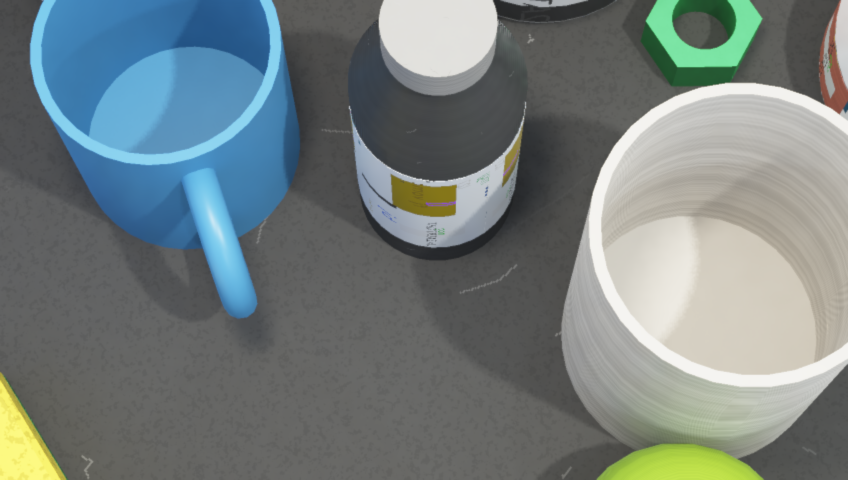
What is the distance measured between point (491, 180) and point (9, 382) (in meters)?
0.167

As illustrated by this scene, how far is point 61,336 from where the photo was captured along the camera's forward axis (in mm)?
597

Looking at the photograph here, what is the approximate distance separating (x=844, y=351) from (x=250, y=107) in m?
0.174

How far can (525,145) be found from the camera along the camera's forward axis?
61.5 centimetres

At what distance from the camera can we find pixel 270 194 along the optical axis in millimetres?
594

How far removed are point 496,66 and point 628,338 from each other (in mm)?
79

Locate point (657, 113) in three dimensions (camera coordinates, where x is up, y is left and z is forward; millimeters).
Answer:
(33, -61, 500)

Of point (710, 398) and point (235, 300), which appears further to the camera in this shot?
point (235, 300)

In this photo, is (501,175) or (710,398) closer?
(710,398)

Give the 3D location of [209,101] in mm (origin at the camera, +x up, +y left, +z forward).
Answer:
(45, 69, 615)

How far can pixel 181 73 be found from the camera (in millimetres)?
618

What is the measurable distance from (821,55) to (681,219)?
0.234 ft

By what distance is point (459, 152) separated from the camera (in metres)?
0.513

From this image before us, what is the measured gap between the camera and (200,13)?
23.37 inches

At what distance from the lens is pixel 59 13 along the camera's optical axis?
0.548 meters

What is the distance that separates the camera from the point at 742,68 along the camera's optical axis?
62.2 cm

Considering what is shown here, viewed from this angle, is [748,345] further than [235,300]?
Yes
